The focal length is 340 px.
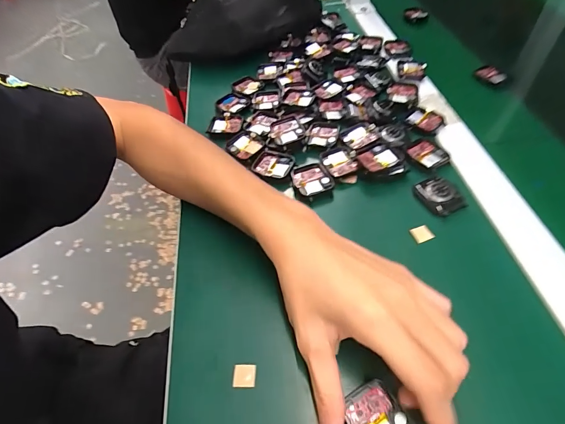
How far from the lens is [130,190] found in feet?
4.658

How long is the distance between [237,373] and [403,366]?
12.2 cm

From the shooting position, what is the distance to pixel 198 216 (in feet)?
1.136

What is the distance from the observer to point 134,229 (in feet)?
4.248

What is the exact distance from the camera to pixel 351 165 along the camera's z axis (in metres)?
0.369

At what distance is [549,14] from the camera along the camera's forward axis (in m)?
0.710

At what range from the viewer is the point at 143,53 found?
100.8 cm

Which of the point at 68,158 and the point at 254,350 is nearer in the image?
the point at 254,350

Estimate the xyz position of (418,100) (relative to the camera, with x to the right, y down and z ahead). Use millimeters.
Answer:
(169, -138, 425)

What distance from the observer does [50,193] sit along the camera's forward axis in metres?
0.283

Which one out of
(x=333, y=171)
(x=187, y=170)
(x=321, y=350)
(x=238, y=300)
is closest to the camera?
(x=321, y=350)

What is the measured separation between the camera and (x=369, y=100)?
0.428 metres

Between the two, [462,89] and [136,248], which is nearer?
[462,89]

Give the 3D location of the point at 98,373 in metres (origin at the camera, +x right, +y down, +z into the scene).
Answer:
(-0.209, 0.183, 0.386)

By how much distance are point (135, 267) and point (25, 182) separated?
0.995 meters

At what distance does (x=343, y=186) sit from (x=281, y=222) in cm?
12.1

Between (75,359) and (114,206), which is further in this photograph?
(114,206)

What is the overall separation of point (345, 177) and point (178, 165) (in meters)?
0.170

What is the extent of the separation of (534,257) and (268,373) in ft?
0.851

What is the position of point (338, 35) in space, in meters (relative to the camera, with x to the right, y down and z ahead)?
(0.089, -0.280, 0.543)

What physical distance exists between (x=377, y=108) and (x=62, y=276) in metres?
1.208

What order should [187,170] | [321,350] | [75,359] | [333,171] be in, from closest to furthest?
[321,350] → [187,170] → [333,171] → [75,359]

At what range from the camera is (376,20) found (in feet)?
2.032
